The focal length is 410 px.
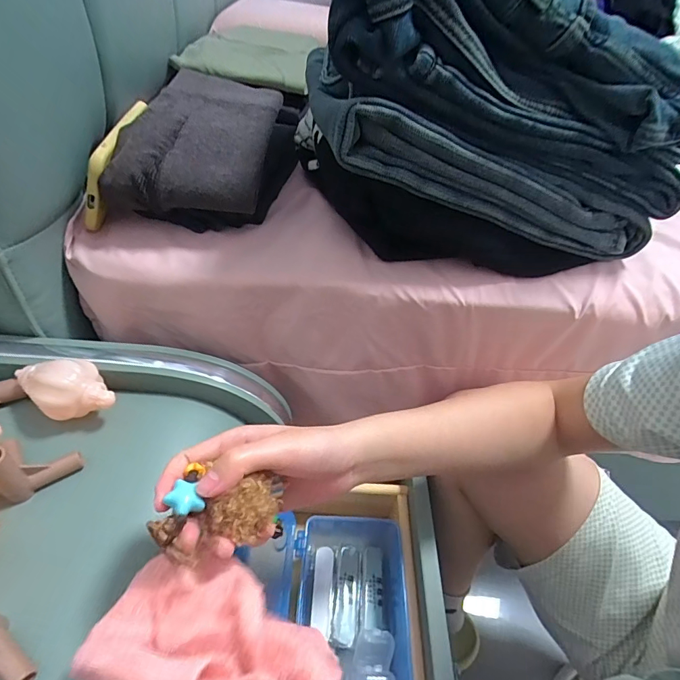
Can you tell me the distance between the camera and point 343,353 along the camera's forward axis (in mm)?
431

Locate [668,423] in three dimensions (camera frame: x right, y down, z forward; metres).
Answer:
(0.211, 0.054, 0.262)

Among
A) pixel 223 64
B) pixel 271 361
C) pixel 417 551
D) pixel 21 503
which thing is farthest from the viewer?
pixel 223 64

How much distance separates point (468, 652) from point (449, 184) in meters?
0.675

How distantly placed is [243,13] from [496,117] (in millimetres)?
771

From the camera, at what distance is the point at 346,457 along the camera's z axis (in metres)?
0.274

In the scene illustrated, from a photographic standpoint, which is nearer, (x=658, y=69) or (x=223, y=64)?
(x=658, y=69)

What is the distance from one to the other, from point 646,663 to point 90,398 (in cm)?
56.2

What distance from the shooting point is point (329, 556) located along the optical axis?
0.436 metres

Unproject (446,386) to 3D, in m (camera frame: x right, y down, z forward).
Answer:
(0.125, 0.055, 0.478)

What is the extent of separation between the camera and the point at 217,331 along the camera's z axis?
1.367 feet

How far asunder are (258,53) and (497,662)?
1023mm

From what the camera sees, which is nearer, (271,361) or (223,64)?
(271,361)

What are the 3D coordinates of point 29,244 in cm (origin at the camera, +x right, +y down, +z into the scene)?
(-27.1, -8.4, 35.7)

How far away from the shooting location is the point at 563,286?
40.6cm

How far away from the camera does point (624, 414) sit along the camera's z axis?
0.957 ft

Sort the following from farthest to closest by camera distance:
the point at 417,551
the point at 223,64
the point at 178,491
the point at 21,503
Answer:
the point at 223,64, the point at 417,551, the point at 21,503, the point at 178,491

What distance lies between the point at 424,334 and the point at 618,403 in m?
0.178

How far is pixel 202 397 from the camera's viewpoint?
39.1 centimetres

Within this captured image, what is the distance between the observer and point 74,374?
0.333 metres

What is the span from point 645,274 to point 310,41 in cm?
61.0

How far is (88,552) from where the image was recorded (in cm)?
30.1

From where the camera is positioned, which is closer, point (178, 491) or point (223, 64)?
point (178, 491)
